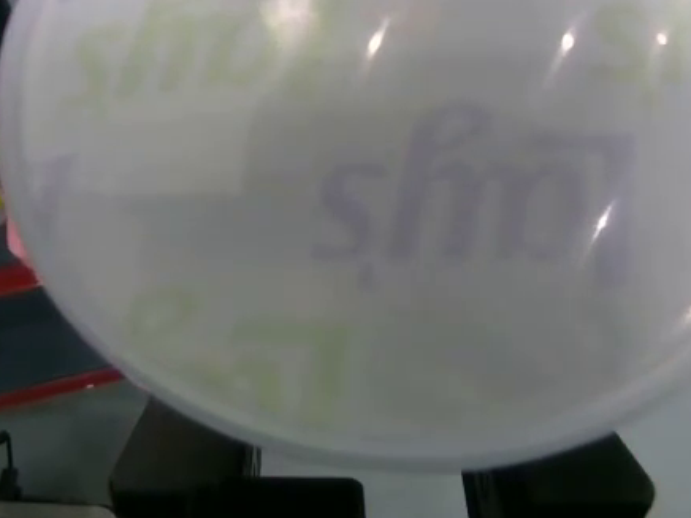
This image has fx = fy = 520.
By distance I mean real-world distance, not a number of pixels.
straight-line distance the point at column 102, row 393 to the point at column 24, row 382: 159 millimeters.
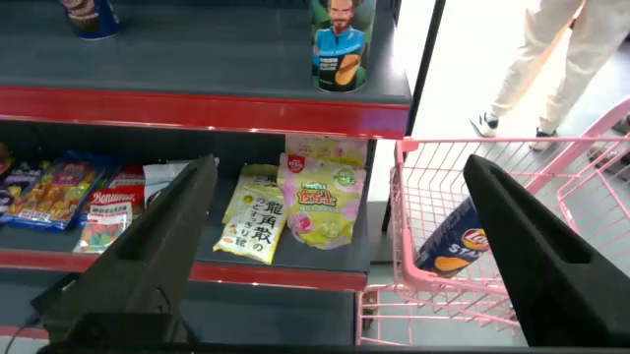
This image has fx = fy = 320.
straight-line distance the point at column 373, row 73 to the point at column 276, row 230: 430 millimeters.
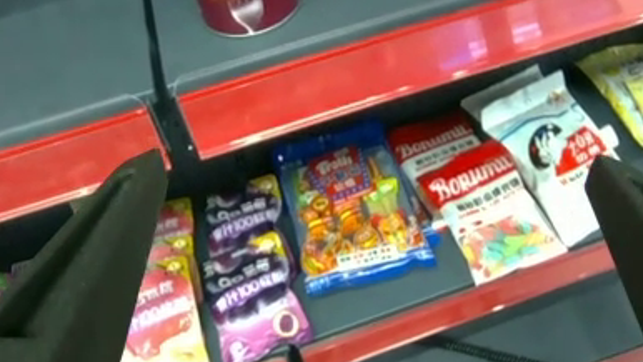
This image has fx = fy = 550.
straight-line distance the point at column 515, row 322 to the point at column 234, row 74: 880 millimeters.
